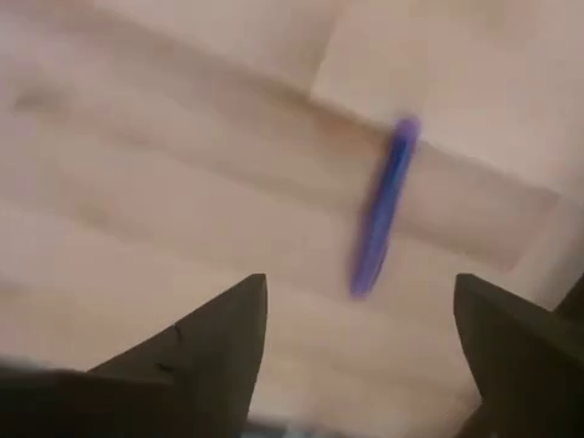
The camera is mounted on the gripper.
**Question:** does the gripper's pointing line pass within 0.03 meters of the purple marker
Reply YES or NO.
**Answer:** YES

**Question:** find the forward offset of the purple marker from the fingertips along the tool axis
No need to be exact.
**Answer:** approximately 0.09 meters

